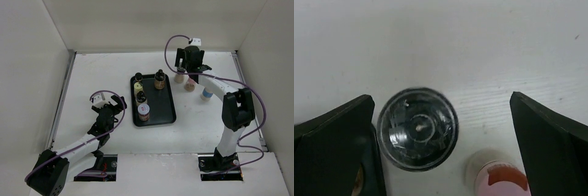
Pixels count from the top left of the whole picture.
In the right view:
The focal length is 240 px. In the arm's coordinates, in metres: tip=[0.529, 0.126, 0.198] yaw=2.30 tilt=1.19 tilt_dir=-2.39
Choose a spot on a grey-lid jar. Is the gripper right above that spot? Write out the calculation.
Grey-lid jar: at (417, 128)
Going straight down, the gripper lands at: (446, 109)
Error right in the picture ≈ -0.022 m
Error up in the picture ≈ -0.015 m
Picture right, in the arm's axes = (cos(yaw), sin(yaw)) = (cos(2.30), sin(2.30)) = (-0.666, 0.746)
Picture up, in the arm's axes = (-sin(yaw), cos(yaw)) = (-0.746, -0.666)
Move = error right × picture right + error up × picture up = -0.022 × (-0.666, 0.746) + (-0.015) × (-0.746, -0.666) = (0.026, -0.006) m
Goal = tip + move = (0.529, 0.126) + (0.026, -0.006) = (0.555, 0.120) m
Length of the move = √(0.026² + (-0.006)²) = 0.027 m
Lined up (within 0.02 m)? 0.027 ≥ 0.02, so no
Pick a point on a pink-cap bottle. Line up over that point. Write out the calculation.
Pink-cap bottle: at (500, 192)
Going straight down, the gripper lands at: (446, 109)
Error right in the picture ≈ 0.040 m
Error up in the picture ≈ -0.063 m
Picture right, in the arm's axes = (cos(yaw), sin(yaw)) = (cos(2.30), sin(2.30)) = (-0.666, 0.746)
Picture up, in the arm's axes = (-sin(yaw), cos(yaw)) = (-0.746, -0.666)
Move = error right × picture right + error up × picture up = 0.040 × (-0.666, 0.746) + (-0.063) × (-0.746, -0.666) = (0.020, 0.072) m
Goal = tip + move = (0.529, 0.126) + (0.020, 0.072) = (0.549, 0.198) m
Length of the move = √(0.020² + 0.072²) = 0.075 m
Lined up before the move (within 0.02 m)? 0.075 ≥ 0.02, so no
